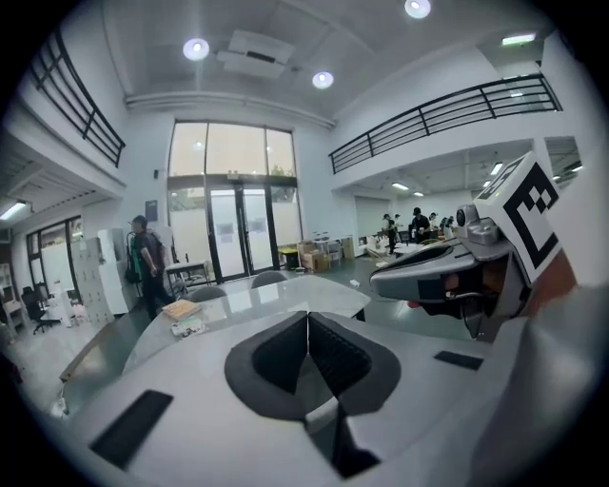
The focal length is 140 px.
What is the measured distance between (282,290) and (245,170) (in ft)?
11.89

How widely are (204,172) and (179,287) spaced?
2.67 m

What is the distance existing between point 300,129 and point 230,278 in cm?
489.1

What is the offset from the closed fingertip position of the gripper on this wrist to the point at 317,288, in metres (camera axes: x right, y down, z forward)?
(0.060, 0.263, 0.799)

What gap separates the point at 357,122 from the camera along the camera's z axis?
3.43 meters

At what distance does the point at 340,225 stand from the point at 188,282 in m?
4.50

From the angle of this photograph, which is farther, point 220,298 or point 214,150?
point 214,150

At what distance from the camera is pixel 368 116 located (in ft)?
10.11

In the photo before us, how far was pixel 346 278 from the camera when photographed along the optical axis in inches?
114.54

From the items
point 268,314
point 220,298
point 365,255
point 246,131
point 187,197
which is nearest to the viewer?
point 268,314

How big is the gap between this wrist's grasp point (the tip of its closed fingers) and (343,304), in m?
0.65

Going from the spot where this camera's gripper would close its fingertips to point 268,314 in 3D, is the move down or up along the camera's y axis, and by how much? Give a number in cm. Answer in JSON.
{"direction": "down", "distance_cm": 31.0}

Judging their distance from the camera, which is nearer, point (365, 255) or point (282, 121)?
point (282, 121)

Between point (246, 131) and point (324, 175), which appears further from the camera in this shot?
point (324, 175)

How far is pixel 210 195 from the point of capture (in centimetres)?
301.5

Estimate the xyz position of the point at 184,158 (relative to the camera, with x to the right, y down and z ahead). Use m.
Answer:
(-2.971, -1.993, 2.547)

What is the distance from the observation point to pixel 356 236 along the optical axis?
5.30 m

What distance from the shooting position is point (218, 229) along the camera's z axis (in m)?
3.17

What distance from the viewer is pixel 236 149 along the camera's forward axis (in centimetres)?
325.6

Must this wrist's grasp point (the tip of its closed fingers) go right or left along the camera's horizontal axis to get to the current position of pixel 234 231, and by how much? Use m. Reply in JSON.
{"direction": "left", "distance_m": 1.841}

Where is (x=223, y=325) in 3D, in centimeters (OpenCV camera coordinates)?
(-38.2, 39.0, 54.3)

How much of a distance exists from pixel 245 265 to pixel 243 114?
163.51 inches

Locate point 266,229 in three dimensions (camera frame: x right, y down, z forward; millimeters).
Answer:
(-1104, -299, 3863)

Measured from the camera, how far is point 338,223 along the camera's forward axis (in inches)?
189.93

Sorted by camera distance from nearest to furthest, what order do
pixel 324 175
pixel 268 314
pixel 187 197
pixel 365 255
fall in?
pixel 268 314 → pixel 187 197 → pixel 324 175 → pixel 365 255

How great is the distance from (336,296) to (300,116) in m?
5.06

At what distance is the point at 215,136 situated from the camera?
2.92 m
